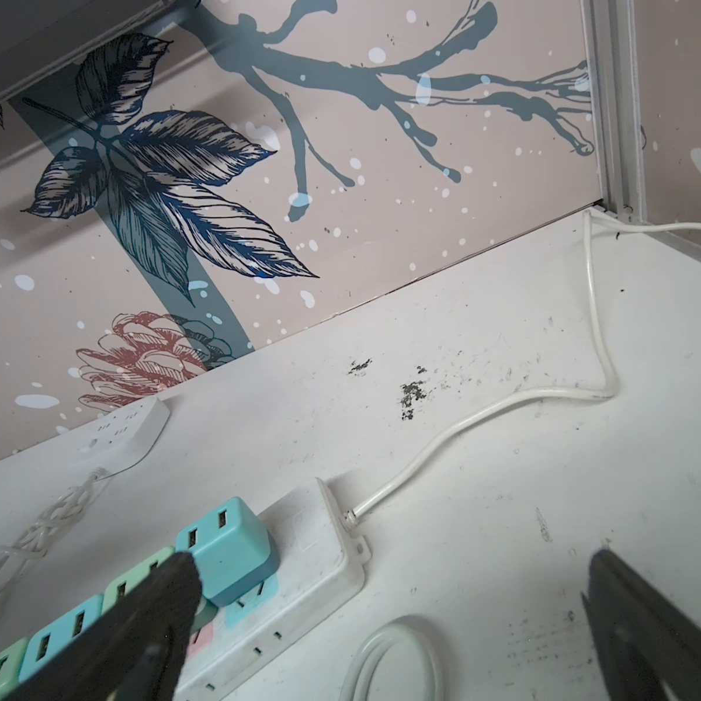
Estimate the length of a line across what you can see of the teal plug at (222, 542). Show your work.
Real size: about 4.9 cm
Edges: (205, 515), (251, 588)
Apparent size = sqrt((251 - 205)^2 + (588 - 515)^2) = 86 px
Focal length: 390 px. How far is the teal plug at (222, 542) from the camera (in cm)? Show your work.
Depth = focal length * real size / apparent size = 390 * 4.9 / 86 = 22.2 cm
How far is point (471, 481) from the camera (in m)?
0.27
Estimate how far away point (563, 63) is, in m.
0.47
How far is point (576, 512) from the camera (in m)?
0.23
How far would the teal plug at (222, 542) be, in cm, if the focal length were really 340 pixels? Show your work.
Depth = focal length * real size / apparent size = 340 * 4.9 / 86 = 19.4 cm
